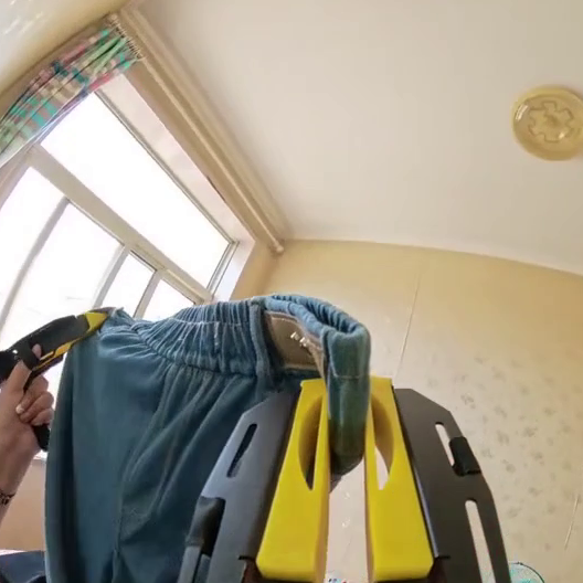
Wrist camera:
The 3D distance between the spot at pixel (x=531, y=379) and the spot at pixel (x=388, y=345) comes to 92 cm.
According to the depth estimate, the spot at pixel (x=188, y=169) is 209 cm from the camera.
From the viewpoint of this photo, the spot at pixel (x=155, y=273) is 205 cm away.
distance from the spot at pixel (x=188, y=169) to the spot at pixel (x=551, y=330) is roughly 257 cm
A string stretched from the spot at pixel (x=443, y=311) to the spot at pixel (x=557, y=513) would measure 141 cm.
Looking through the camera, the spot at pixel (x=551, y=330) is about 147 cm away.
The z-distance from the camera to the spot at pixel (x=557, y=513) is 90 cm.
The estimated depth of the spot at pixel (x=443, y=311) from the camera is 187 cm.
